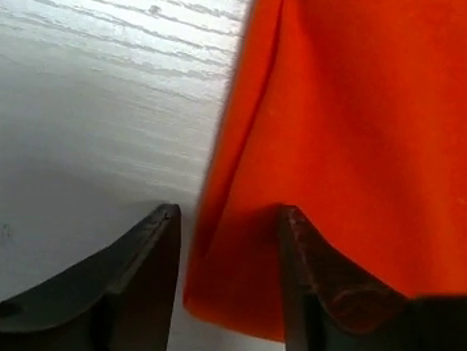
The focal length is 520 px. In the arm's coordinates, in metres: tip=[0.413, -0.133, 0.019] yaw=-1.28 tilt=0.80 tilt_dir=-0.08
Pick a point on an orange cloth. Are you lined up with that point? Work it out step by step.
Orange cloth: pixel (457, 89)
Going straight down, the gripper lands at: (226, 215)
Offset right in the image: about 0.074 m
Offset up in the image: about 0.036 m
Image right, in the arm's axes = (cos(yaw), sin(yaw)) = (cos(-1.28), sin(-1.28)) = (0.287, -0.958)
Image up, in the arm's axes = (-sin(yaw), cos(yaw)) = (0.958, 0.287)
Move = offset right * image right + offset up * image up = 0.074 * (0.287, -0.958) + 0.036 * (0.958, 0.287) = (0.056, -0.061) m
Target = tip + move = (0.413, -0.133) + (0.056, -0.061) = (0.469, -0.194) m
Length of the move = sqrt(0.056^2 + (-0.061)^2) = 0.083 m
Lined up (within 0.02 m)? 0.083 >= 0.02, so no
